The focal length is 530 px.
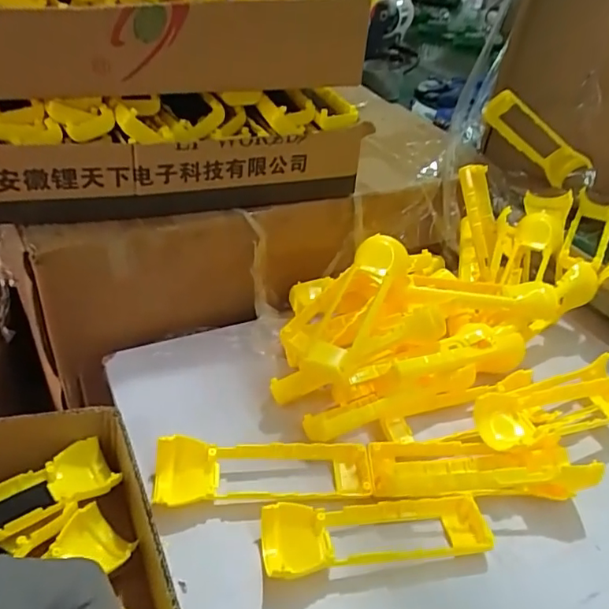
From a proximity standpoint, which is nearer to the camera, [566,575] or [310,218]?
[566,575]

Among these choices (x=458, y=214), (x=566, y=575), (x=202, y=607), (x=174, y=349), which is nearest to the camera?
(x=202, y=607)

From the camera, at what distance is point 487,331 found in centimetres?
51.9

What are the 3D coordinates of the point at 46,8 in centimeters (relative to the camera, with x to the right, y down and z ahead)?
(-19.2, -22.0, 39.7)

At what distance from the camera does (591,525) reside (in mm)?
419

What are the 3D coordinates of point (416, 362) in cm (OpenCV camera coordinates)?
(9.6, 4.9, 45.9)

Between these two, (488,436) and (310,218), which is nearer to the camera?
(488,436)

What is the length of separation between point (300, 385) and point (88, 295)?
0.209 meters

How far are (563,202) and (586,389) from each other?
0.852 ft

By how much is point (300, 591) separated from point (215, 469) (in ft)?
0.353

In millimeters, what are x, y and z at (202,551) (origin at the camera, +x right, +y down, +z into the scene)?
(-72, 173, 371)

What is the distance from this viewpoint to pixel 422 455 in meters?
0.437

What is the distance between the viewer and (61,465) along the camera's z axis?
17.10 inches

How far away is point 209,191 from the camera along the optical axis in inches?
19.76

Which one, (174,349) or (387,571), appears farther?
(174,349)

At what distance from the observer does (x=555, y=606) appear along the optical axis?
0.369 metres

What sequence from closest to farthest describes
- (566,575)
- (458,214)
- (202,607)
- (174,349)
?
(202,607) < (566,575) < (174,349) < (458,214)

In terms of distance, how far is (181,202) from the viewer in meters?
0.497

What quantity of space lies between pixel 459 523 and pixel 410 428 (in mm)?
95

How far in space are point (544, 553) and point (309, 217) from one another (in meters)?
0.369

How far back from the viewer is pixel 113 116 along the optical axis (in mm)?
462

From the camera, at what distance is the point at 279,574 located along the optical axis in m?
0.344

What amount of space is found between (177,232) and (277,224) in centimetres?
11.0
